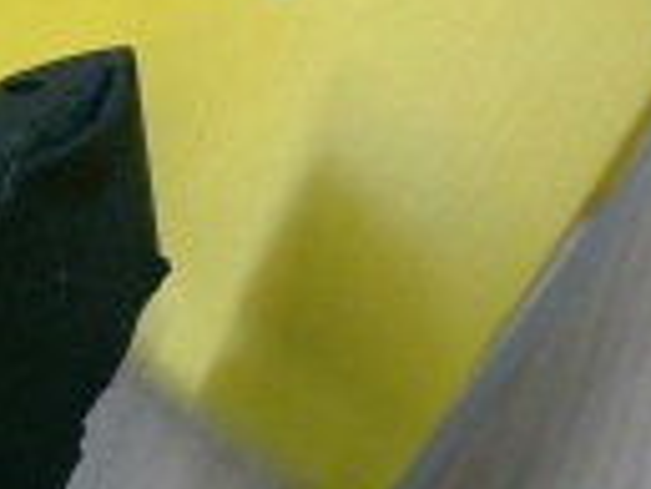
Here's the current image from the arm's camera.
- Check which of the point at (32, 128) and the point at (406, 42) is farther from the camera.
- The point at (406, 42).
- Looking at this photo, what's the depth of the point at (386, 163)? Answer in cm.
- Roughly 11.5 centimetres.
- Is distance camera to the point at (623, 385) smaller than 5 centimetres? Reply YES or NO.
- NO.
- Need depth of the point at (335, 410) from the camera. Answer in cm.
- Roughly 11.4 centimetres.
- Give me the direct distance from the point at (164, 446) to the point at (406, 42). Answer in cm.
- Roughly 5.2 centimetres.
- the depth at the point at (254, 138)? Answer in cm.
- Roughly 11.6 centimetres.
- How far is the point at (164, 446) from where the picture was taken? Answer in cm.
- Roughly 12.6 centimetres.
- Find the distance between the point at (335, 410) and the point at (386, 163). Answer in cm.
- Roughly 2.6 centimetres.
